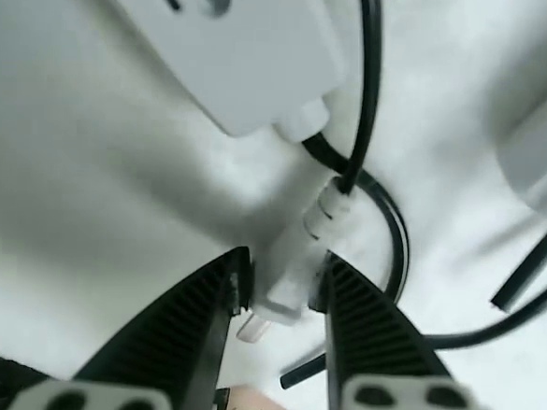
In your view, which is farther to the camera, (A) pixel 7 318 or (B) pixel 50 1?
(A) pixel 7 318

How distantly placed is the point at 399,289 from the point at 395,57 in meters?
0.071

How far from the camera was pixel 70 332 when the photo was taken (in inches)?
6.07

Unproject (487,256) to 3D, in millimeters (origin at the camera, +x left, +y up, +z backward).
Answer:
(-63, -15, -126)

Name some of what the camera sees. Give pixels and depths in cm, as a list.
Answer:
- white plug [304,243]: 11.2 cm
- outlet socket [244,51]: 7.7 cm

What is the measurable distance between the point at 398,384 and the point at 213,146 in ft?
0.223

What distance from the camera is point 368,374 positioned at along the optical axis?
0.274ft

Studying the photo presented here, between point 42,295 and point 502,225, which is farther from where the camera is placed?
point 42,295

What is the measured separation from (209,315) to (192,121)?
0.047 metres

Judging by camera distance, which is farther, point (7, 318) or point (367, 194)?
point (7, 318)

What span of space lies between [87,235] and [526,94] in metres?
0.122

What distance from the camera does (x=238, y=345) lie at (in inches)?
6.08

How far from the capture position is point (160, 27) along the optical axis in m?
0.073

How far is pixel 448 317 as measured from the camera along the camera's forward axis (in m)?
0.142

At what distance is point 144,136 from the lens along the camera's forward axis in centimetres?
10.7

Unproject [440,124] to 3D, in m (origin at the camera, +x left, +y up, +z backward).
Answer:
(-0.040, 0.019, -0.103)

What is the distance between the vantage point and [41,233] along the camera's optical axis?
0.417 feet

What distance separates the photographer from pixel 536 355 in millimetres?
151
